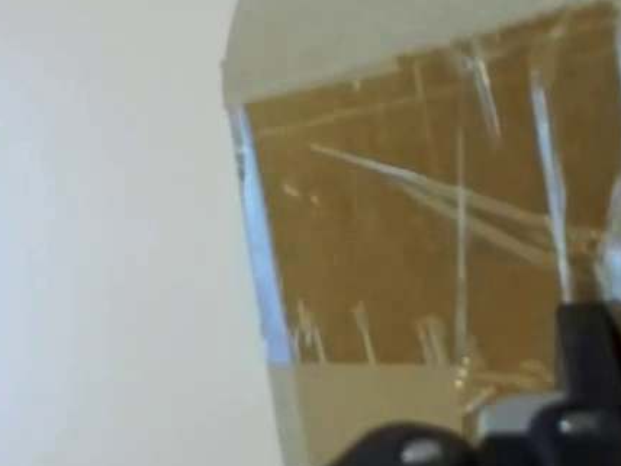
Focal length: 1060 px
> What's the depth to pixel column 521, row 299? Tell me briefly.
Roughly 17.5 cm from the viewpoint.
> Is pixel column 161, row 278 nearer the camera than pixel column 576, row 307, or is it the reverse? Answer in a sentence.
The closer one is pixel column 576, row 307.
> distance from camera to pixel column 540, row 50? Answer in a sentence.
That's 16.4 cm.
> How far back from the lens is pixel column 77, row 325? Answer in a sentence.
I'd say 42.2 cm.
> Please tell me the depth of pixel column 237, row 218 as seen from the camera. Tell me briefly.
About 33.7 cm.
